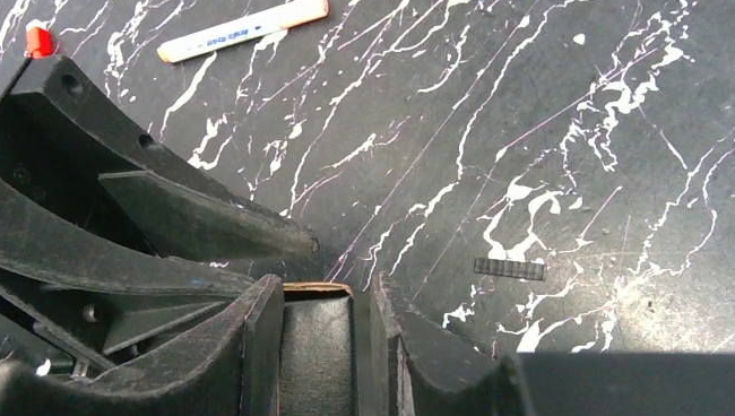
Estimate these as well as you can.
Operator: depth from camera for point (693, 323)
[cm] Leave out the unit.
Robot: 18.0
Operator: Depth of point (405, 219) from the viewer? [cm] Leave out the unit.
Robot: 23.5
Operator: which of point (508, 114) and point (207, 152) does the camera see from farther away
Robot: point (207, 152)
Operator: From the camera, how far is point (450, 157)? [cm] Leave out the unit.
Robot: 23.4
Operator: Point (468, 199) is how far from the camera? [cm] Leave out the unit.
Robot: 22.6
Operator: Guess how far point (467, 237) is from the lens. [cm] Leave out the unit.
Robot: 22.1
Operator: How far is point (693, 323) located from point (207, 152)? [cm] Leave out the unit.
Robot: 25.8
